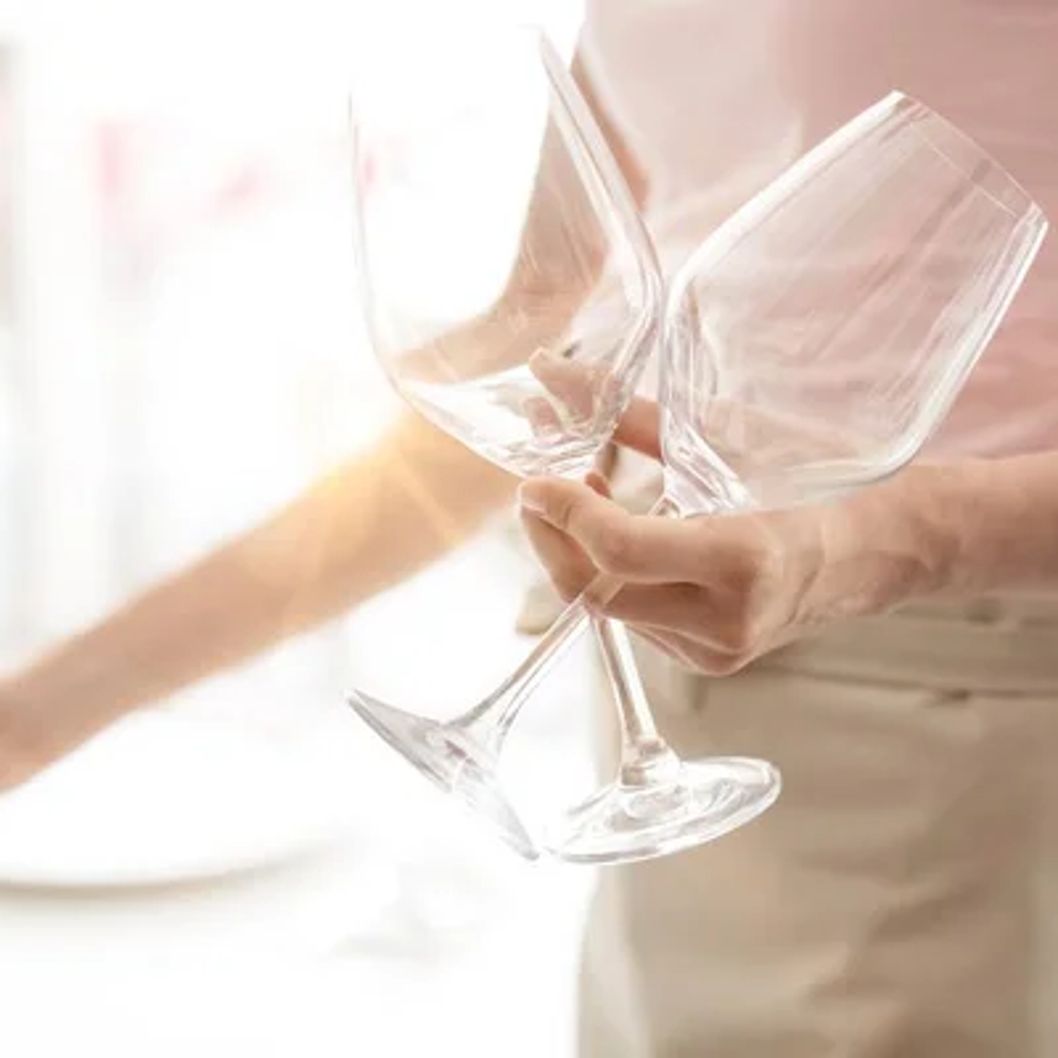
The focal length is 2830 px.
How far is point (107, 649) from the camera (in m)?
1.009
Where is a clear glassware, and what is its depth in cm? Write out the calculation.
Position in the image: (765, 421)
Edges: (511, 839), (950, 125)
Apparent span = sqrt((950 - 511)^2 + (839 - 125)^2) = 838 px
True span: about 23.6 cm
Depth = focal length * true span / apparent span = 2830 * 23.6 / 838 = 79.7 cm
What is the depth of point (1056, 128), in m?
0.919
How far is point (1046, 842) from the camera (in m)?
0.969
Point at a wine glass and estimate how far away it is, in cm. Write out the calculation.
Position in the image: (493, 286)
Edges: (493, 33), (517, 850)
Apparent span = sqrt((517 - 493)^2 + (850 - 33)^2) = 817 px
True span: about 23.4 cm
Depth = focal length * true span / apparent span = 2830 * 23.4 / 817 = 81.1 cm
